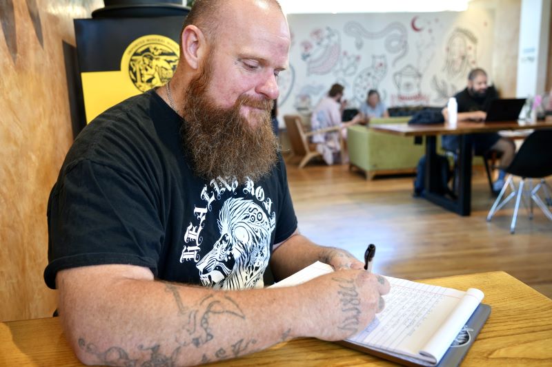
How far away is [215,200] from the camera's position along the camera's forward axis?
1.08m

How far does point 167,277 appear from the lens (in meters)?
1.03

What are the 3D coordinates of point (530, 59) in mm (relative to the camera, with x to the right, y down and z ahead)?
(4276, -2089, 7879)

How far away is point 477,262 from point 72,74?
2.73 m

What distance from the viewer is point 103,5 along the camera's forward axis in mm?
2646

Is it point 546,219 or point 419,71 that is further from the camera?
point 419,71

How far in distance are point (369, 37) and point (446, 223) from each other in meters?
5.83

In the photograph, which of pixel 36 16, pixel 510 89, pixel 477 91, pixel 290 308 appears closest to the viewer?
pixel 290 308

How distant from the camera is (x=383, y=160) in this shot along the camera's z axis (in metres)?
6.32

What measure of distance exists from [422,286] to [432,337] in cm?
23

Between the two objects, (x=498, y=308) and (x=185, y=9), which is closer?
(x=498, y=308)

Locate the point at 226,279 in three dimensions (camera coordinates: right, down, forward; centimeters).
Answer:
(-12, 23, 111)

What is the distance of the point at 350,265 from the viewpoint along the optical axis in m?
1.14

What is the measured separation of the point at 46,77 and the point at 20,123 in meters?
0.36

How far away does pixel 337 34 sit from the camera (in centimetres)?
896

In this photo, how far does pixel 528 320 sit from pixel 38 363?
0.85 meters

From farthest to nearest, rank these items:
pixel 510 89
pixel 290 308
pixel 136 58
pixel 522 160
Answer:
1. pixel 510 89
2. pixel 522 160
3. pixel 136 58
4. pixel 290 308

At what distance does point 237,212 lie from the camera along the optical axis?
1.11 meters

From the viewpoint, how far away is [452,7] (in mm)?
9281

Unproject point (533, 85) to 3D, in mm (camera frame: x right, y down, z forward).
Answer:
(4281, -1627, 7781)

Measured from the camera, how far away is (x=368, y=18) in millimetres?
8984

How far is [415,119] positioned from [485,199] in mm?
1201

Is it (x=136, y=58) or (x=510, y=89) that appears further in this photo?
(x=510, y=89)
